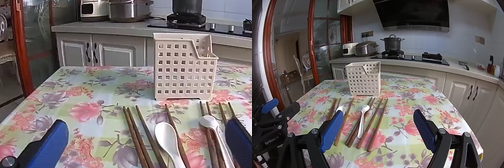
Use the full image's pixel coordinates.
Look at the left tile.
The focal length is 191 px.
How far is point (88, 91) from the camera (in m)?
0.49
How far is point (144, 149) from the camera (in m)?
0.29
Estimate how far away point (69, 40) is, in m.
1.27
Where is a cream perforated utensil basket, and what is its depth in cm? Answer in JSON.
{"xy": [183, 68], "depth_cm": 42.2}
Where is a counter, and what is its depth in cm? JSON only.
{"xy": [240, 40], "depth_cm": 77.4}
